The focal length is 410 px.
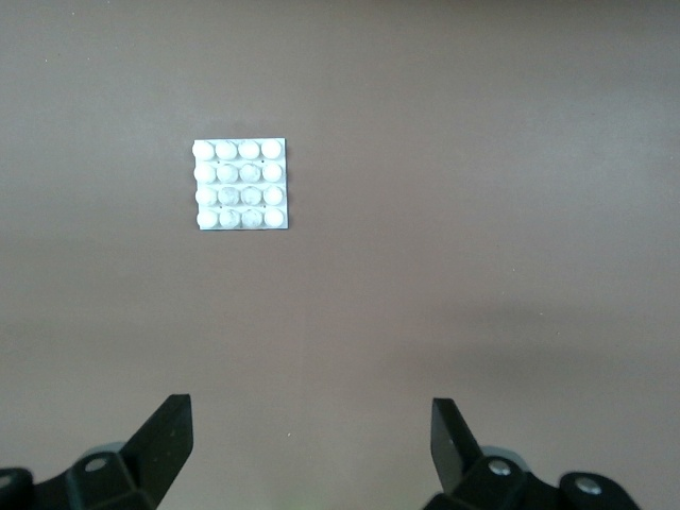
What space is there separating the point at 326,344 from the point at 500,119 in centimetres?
40.8

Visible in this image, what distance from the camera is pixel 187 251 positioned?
0.607m

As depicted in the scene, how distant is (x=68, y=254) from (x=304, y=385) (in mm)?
406

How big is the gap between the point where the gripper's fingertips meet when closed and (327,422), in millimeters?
516

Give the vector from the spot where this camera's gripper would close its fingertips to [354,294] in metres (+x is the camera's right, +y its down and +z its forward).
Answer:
(0.028, -0.003, 0.445)

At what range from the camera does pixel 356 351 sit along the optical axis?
62.1cm

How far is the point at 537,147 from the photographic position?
57.1cm

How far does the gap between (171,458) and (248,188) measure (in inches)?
18.95

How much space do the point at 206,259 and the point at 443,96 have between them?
1.348 feet

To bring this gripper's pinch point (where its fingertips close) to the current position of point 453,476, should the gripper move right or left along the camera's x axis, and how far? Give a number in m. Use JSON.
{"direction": "right", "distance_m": 0.043}

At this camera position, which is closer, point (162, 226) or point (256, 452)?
point (162, 226)

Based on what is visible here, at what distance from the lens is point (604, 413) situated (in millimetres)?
624

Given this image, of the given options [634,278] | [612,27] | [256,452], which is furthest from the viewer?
[256,452]

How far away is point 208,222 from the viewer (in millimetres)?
596

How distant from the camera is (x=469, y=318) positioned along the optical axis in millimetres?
609

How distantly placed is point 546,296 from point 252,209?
447 mm

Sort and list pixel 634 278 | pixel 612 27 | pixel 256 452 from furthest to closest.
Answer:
pixel 256 452 > pixel 634 278 > pixel 612 27

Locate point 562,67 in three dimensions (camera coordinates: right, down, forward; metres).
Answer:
(0.300, -0.258, 0.555)

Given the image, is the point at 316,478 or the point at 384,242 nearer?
the point at 384,242

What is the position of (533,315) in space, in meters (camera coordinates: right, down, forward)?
(0.283, 0.086, 0.606)

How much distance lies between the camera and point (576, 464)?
2.092 ft

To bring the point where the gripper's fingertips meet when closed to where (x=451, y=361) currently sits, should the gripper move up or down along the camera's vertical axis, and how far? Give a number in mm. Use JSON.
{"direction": "down", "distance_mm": 99}

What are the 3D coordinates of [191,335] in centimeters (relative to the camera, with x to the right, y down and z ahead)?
(-23.0, 12.0, 62.5)

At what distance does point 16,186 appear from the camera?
0.599m

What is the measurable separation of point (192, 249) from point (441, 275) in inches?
14.47

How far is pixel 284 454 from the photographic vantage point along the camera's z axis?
649mm

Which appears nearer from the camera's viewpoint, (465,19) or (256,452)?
(465,19)
